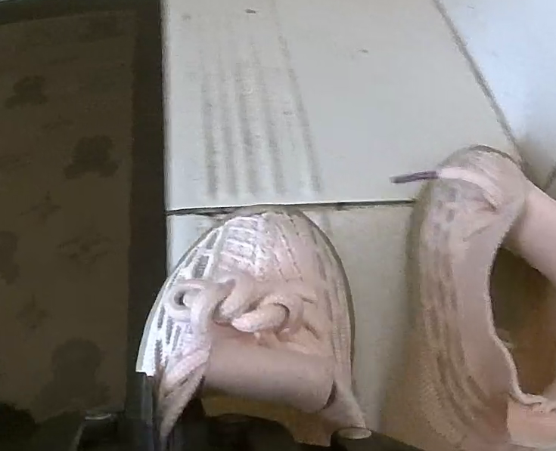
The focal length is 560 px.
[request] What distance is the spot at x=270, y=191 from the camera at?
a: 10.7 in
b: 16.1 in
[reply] a
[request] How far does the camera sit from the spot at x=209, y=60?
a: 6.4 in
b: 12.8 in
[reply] b
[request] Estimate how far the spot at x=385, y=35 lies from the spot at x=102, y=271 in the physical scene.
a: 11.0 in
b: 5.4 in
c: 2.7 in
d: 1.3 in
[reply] a
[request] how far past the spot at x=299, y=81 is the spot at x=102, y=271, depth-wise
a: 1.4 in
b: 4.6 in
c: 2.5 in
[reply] b
